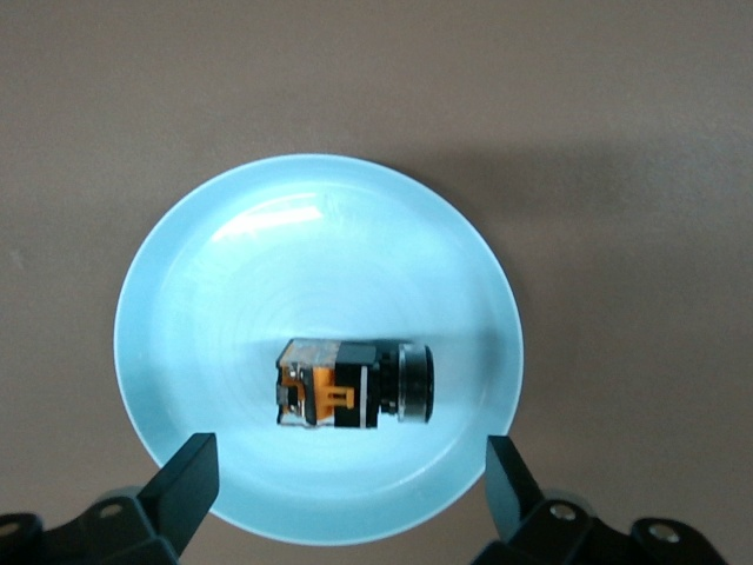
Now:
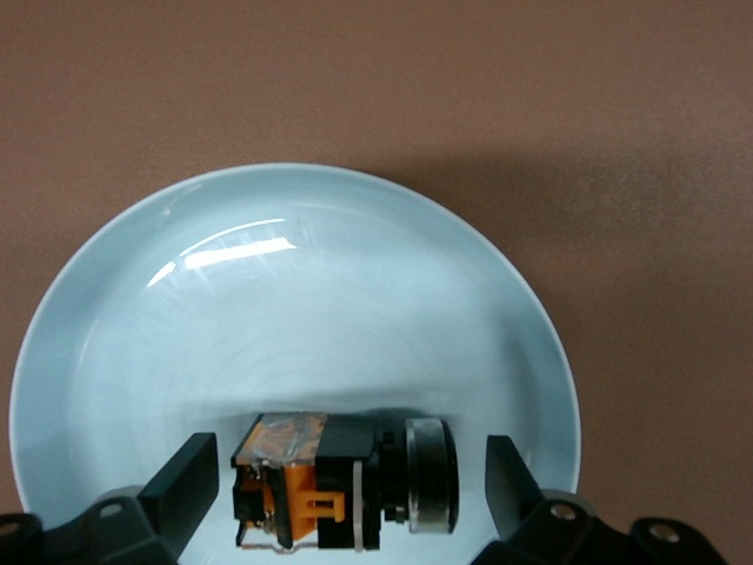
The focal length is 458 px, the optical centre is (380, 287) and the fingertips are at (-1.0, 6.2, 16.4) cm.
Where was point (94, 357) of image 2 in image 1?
[170, 291]
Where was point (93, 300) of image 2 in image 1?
[173, 249]
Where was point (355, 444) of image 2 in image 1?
[362, 356]
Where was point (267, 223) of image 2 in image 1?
[303, 196]
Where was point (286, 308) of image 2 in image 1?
[314, 261]
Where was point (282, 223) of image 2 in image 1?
[314, 197]
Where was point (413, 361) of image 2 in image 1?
[406, 304]
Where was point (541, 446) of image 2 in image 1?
[495, 371]
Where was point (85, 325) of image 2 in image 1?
[164, 268]
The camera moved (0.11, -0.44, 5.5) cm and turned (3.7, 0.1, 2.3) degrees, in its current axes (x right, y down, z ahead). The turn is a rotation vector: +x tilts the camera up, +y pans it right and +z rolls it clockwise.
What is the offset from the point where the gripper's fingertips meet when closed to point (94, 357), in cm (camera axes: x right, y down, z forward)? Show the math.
In image 1: (170, 291)
Lens distortion: small
Corrected for the turn = (170, 291) rotated by (-3.7, -0.1, -2.3) degrees = (169, 329)
Disparity in x = 169 - 94 = 75 px
Pixels from centre = 169 - 380 = -211 px
Depth = (focal length * move right - pixels from centre * move ahead) / disparity = (458 * 0.11 - (-211) * 5.5) / 75 = (50.38 - (-1160.5)) / 75 = 1210.88 / 75 = 16.1 cm
Right of the camera ~ -10.2 cm
Down from the camera ~ 2.5 cm
From the fingertips = (right, down, depth) - fingertips = (-10.2, 2.5, 16.1) - (-1.0, 6.2, 16.4) = (-9.2, -3.7, -0.3) cm
Is that point where the fingertips would close? no
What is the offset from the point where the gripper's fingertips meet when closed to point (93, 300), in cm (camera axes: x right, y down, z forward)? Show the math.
In image 1: (173, 249)
Lens distortion: small
Corrected for the turn = (173, 249) rotated by (-3.7, -0.1, -2.3) degrees = (172, 287)
Disparity in x = 172 - 93 = 79 px
Pixels from centre = 172 - 380 = -208 px
Depth = (focal length * move right - pixels from centre * move ahead) / disparity = (458 * 0.11 - (-208) * 5.5) / 79 = (50.38 - (-1144)) / 79 = 1194.38 / 79 = 15.1 cm
Right of the camera = (x - centre x) * depth / focal length = (93 - 380) * 15.1 / 458 = -9.5 cm
Down from the camera = (y - centre y) * depth / focal length = (300 - 287) * 15.1 / 458 = 0.4 cm
From the fingertips = (right, down, depth) - fingertips = (-9.5, 0.4, 15.1) - (-1.0, 6.2, 16.4) = (-8.5, -5.8, -1.3) cm
Is that point where the fingertips would close? no
